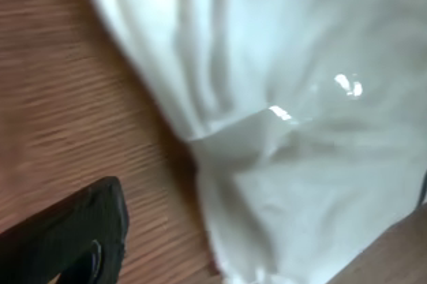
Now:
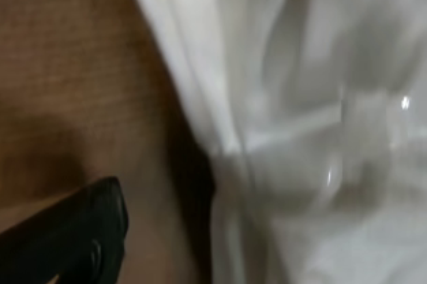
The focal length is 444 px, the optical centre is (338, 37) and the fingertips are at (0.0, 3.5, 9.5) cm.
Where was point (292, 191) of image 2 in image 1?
[243, 155]
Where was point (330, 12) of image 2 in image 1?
[243, 40]
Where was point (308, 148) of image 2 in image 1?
[249, 126]
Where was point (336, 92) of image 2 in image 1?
[260, 89]
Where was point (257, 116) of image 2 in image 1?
[212, 112]
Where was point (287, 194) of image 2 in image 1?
[240, 157]
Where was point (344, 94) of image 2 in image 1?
[266, 89]
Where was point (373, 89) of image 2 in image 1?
[287, 82]
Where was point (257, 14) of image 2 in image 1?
[196, 48]
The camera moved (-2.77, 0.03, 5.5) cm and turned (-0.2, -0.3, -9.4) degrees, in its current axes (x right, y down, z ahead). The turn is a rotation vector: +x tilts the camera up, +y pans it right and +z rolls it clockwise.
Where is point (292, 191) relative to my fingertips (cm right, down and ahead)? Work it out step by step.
Match in image 1: (243, 155)
Lens distortion: small
Corrected for the turn = (243, 155) rotated by (0.2, 0.3, 9.4) degrees = (228, 136)
Disparity in x = 228 - 292 = -64 px
Pixels from centre = 228 - 338 = -110 px
Depth = (focal length · move right - pixels from centre · move ahead) / disparity = (444 · (-2.77) - (-110) · 5.5) / (-64) = (-1229.88 - (-605)) / (-64) = -624.88 / (-64) = 9.8 cm
Right of the camera = (x - centre x) · depth / focal length = (292 - 338) · 9.8 / 444 = -1.0 cm
Down from the camera = (y - centre y) · depth / focal length = (191 - 37) · 9.8 / 444 = 3.4 cm
Offset = (right, down, depth) - fingertips = (-1.0, 3.4, 9.8) - (0.0, 3.5, 9.5) = (-1.0, -0.1, 0.3) cm
Between the fingers? yes
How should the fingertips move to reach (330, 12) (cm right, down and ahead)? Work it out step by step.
Match in image 1: (243, 40)
Lens distortion: small
Corrected for the turn = (243, 40) rotated by (0.2, 0.3, 9.4) degrees = (246, 23)
Disparity in x = 246 - 330 = -84 px
Pixels from centre = 246 - 338 = -92 px
Depth = (focal length · move right - pixels from centre · move ahead) / disparity = (444 · (-2.77) - (-92) · 5.5) / (-84) = (-1229.88 - (-506)) / (-84) = -723.88 / (-84) = 8.6 cm
Right of the camera = (x - centre x) · depth / focal length = (330 - 338) · 8.6 / 444 = -0.2 cm
Down from the camera = (y - centre y) · depth / focal length = (12 - 37) · 8.6 / 444 = -0.5 cm
Offset = (right, down, depth) - fingertips = (-0.2, -0.5, 8.6) - (0.0, 3.5, 9.5) = (-0.2, -4.0, -0.9) cm
Between the fingers? no
